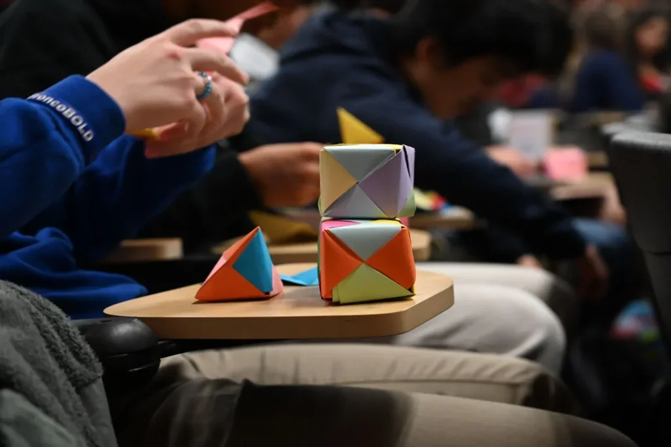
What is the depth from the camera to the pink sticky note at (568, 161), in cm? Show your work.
Opposite edges: (543, 163), (588, 163)
True span across the line of sight ≈ 15.5 cm
Span in the image = 588 − 543 = 45 px
Focal length ≈ 760 px
Depth = focal length × true span / span in the image = 760 × 15.5 / 45 = 261.8 cm
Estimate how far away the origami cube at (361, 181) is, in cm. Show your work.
Opposite edges: (320, 180), (414, 180)
True span across the line of sight ≈ 9.0 cm
Span in the image = 414 − 320 = 94 px
Depth = focal length × true span / span in the image = 760 × 9.0 / 94 = 72.8 cm
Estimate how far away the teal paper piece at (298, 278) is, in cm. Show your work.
Opposite edges: (281, 281), (318, 273)
True span across the line of sight ≈ 4.0 cm
Span in the image = √((318 − 281)² + (281 − 273)²) = 38 px
Depth = focal length × true span / span in the image = 760 × 4.0 / 38 = 80.0 cm
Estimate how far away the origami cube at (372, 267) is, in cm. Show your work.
Opposite edges: (317, 262), (414, 262)
True span across the line of sight ≈ 8.8 cm
Span in the image = 414 − 317 = 97 px
Depth = focal length × true span / span in the image = 760 × 8.8 / 97 = 68.9 cm
